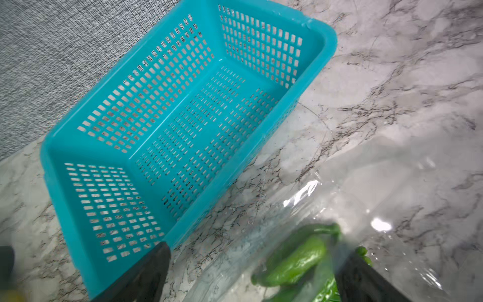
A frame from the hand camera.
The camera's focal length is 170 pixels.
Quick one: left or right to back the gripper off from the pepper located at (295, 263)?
Left
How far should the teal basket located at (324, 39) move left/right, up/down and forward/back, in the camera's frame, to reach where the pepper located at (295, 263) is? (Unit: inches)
Left by 1.1in, down by 8.9in, forward by 0.3in
